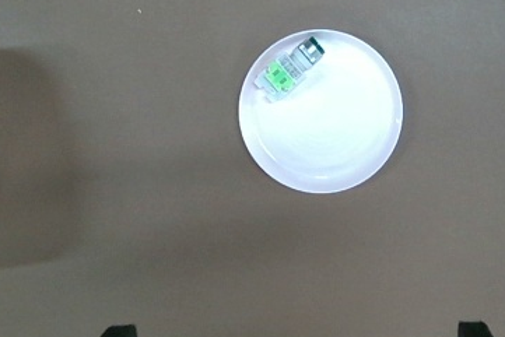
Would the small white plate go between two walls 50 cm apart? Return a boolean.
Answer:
True
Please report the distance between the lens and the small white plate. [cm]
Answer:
62.7 cm
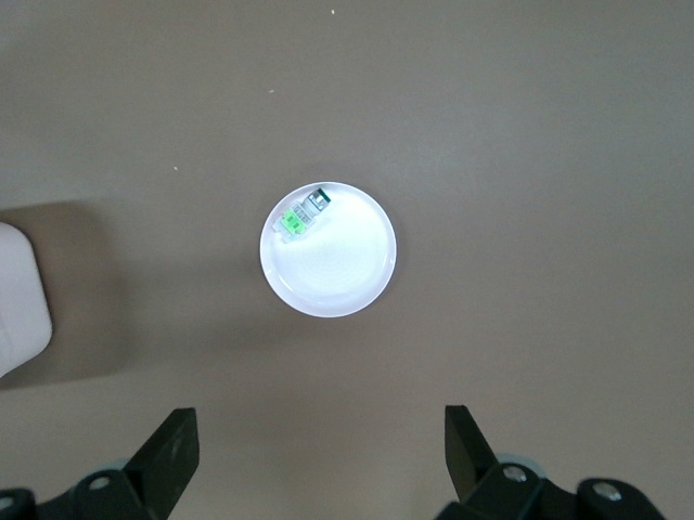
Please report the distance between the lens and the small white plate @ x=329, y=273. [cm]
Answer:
58.7 cm
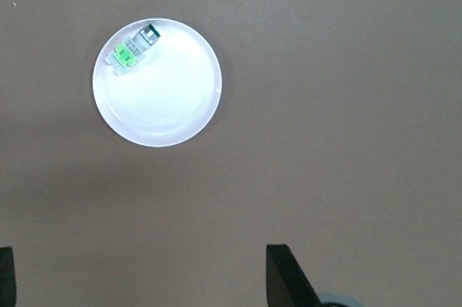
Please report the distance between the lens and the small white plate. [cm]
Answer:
62.8 cm
